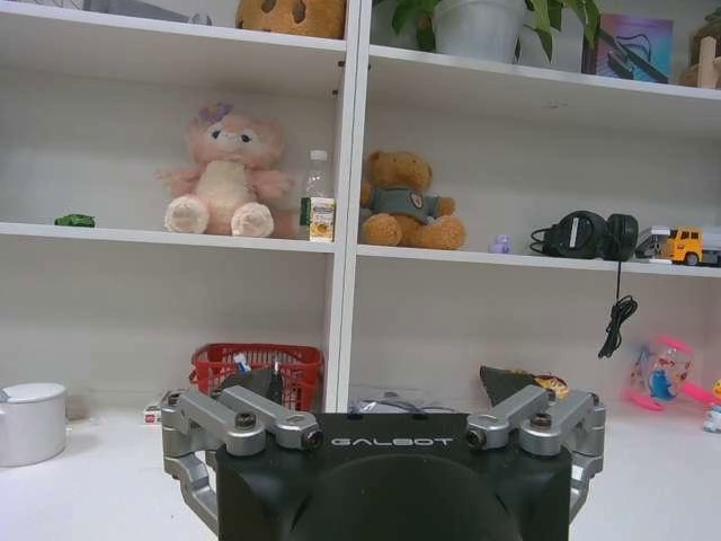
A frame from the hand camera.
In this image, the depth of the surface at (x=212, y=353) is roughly 94.0 centimeters.
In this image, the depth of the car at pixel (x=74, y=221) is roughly 75.2 centimeters.
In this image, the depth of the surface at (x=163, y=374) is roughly 96.3 centimeters.
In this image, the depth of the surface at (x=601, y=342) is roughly 108.9 centimeters.
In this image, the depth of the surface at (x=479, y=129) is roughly 102.5 centimeters.
